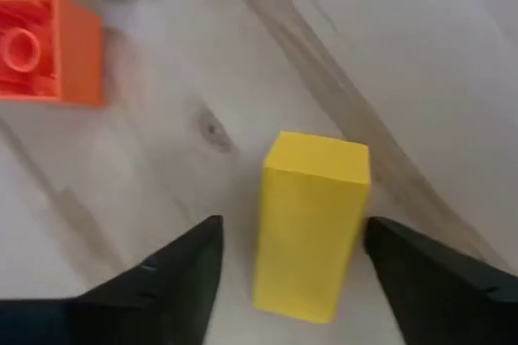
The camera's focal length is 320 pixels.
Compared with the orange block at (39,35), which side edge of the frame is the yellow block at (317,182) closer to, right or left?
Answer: right
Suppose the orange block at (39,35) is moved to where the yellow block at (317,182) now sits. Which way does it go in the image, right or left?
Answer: right
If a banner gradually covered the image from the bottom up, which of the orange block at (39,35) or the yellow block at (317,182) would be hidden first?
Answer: the yellow block
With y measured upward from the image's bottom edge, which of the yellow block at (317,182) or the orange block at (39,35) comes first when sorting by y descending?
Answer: the orange block
